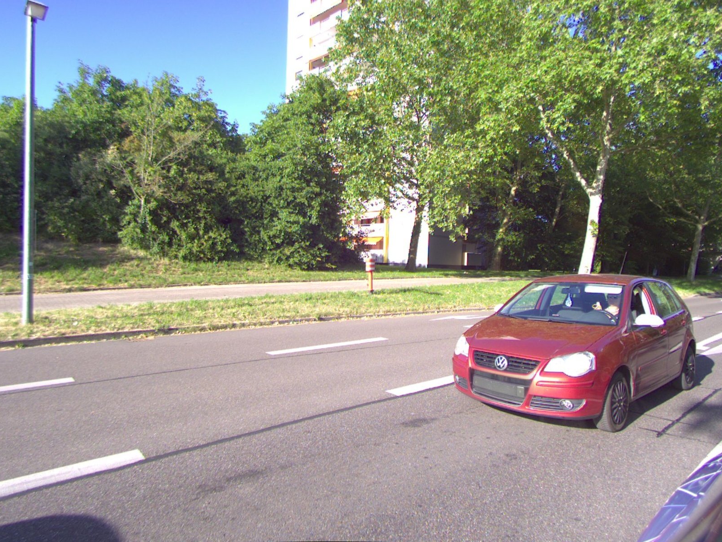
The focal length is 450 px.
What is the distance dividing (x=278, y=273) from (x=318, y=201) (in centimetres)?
449

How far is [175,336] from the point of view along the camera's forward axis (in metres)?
9.10

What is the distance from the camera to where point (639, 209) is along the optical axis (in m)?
45.4

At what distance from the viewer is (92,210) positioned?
60.4 ft

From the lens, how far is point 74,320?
9090 mm

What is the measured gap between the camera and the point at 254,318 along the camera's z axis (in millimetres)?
10992

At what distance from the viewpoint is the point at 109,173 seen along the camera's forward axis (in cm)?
1926

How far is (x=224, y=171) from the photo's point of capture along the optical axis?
22.1 metres

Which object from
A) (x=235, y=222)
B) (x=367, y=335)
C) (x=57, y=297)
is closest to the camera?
(x=367, y=335)

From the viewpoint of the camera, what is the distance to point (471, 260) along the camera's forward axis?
5079 centimetres

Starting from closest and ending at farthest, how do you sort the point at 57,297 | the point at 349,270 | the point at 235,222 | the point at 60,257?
the point at 57,297 < the point at 60,257 < the point at 235,222 < the point at 349,270

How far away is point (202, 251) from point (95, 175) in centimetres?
547

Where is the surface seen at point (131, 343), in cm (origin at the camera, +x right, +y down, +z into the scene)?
(-430, 131, 813)

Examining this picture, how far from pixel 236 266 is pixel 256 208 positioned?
3.32 metres

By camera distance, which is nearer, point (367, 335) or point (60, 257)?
point (367, 335)

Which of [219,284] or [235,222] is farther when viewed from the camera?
[235,222]

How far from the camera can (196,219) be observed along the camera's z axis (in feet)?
65.8

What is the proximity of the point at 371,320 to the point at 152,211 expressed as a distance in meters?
13.0

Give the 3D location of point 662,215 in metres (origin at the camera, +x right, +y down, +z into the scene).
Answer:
(31.19, -5.58, 48.65)

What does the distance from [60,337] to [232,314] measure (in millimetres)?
3761

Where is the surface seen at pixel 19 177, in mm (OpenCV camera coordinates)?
(-14250, -3727, 17745)

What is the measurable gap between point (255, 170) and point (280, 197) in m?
2.28

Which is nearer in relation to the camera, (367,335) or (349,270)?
(367,335)
